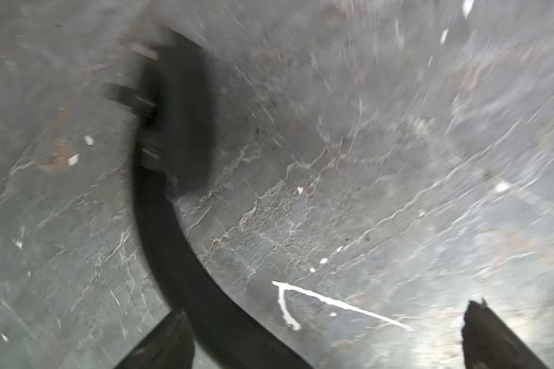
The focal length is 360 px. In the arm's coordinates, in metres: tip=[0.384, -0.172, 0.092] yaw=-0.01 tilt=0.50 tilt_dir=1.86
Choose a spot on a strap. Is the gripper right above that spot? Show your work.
Strap: at (171, 226)
Where the gripper would land: (353, 253)
Error right in the image ≈ -0.092 m
Error up in the image ≈ 0.008 m
Image right, in the arm's axes = (cos(yaw), sin(yaw)) = (cos(-0.01), sin(-0.01)) = (1.000, -0.010)
Image up, in the arm's axes = (-sin(yaw), cos(yaw)) = (0.010, 1.000)
Move = error right · image right + error up · image up = -0.092 · (1.000, -0.010) + 0.008 · (0.010, 1.000) = (-0.092, 0.009) m
New position = tip + move = (0.384, -0.172) + (-0.092, 0.009) = (0.292, -0.163) m
Length of the move = √((-0.092)² + 0.009²) = 0.092 m
Lined up (within 0.02 m)? 0.092 ≥ 0.02, so no
